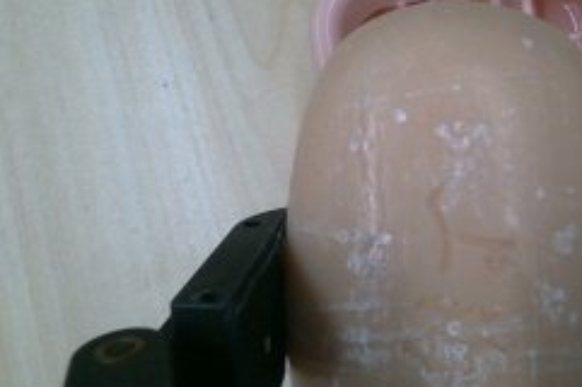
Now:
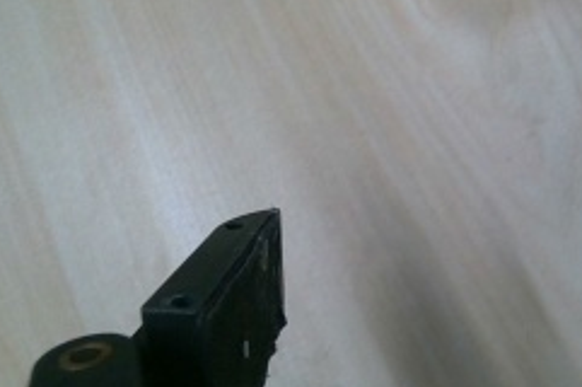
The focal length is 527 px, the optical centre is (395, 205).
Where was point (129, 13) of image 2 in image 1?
[58, 344]
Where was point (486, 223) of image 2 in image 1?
out of view
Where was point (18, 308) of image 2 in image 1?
out of view
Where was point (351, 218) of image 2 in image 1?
out of view
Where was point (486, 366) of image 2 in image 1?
out of view
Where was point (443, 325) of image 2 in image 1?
out of view
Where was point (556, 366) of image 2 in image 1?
out of view
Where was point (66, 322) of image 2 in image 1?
out of view
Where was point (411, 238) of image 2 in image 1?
out of view
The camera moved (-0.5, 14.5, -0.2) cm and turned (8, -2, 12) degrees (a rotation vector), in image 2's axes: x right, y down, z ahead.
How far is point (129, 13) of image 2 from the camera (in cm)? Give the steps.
In image 1: (58, 344)
Lens distortion: small
Without the rotation = (58, 344) rotated by (-8, 2, -12) degrees = (110, 491)
Parallax in y = 491 - 13 = 478 px
Pixels from centre = 491 - 205 = 286 px
Depth = (focal length · move down - pixels from centre · move ahead) / parallax = (527 · 14.5 - 286 · (-0.2)) / 478 = (7641.5 - (-57.2)) / 478 = 7698.7 / 478 = 16.1 cm
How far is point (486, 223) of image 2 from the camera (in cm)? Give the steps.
In image 1: out of view, so can't triangulate
Depth ≈ 14.2 cm
